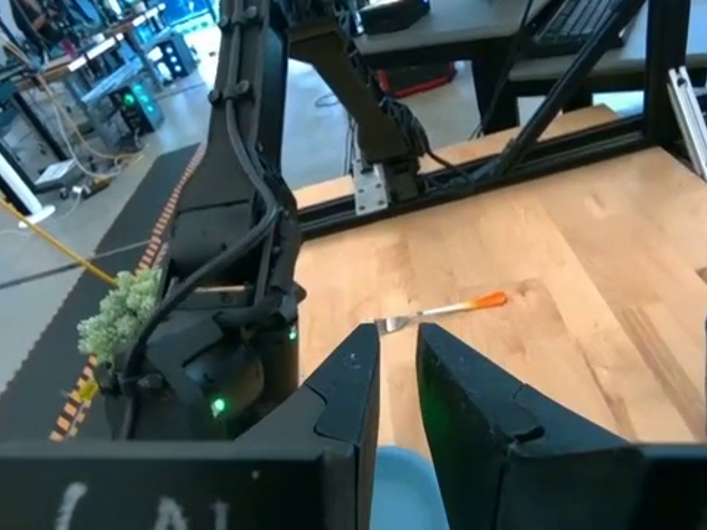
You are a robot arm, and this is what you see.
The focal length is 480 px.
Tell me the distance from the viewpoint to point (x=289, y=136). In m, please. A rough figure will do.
~3.47 metres
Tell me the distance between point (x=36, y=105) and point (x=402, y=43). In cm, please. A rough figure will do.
~406 centimetres
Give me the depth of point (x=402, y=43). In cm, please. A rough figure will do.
~91 centimetres
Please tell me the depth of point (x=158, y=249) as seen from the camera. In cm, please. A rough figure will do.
~267 centimetres
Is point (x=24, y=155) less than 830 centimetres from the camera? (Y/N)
Y
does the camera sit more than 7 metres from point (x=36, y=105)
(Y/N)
N
